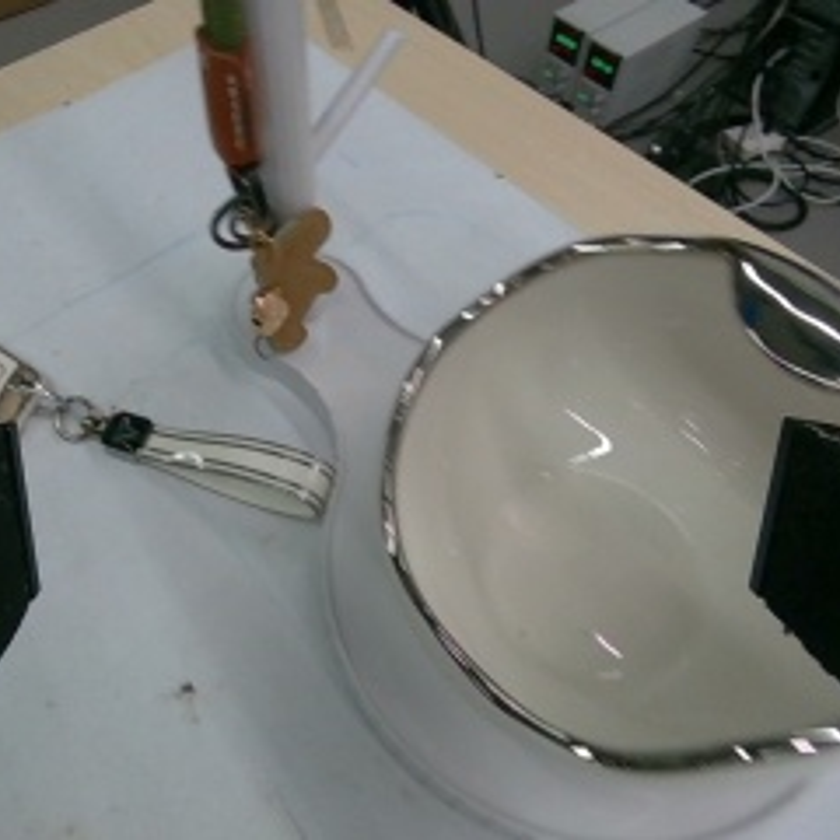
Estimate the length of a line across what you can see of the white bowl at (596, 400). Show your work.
Real size ≈ 12.2 cm
Edges: (583, 758), (718, 243)
Size in the image = √((718 - 583)² + (758 - 243)²) = 532 px
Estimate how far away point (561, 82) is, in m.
1.351
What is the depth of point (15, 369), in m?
0.295
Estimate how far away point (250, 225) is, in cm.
24.6
